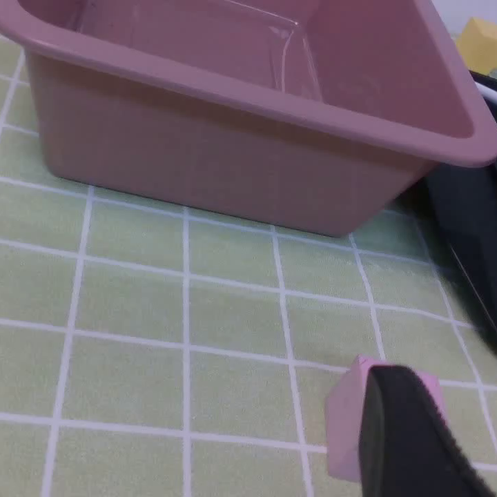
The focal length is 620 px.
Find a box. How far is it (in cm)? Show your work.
Position in the image: (219, 152)
Opposite edges: (38, 118), (493, 118)
Size in the image = 493 - 38 = 455 px
Actual size ~ 20.7 cm
Depth = focal length * actual size / size in the image = 620 * 20.7 / 455 = 28.2 cm
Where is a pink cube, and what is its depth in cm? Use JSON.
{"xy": [347, 420], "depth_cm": 24.2}
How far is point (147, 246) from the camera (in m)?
0.292
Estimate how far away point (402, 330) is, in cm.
30.9
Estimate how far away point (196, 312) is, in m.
0.275
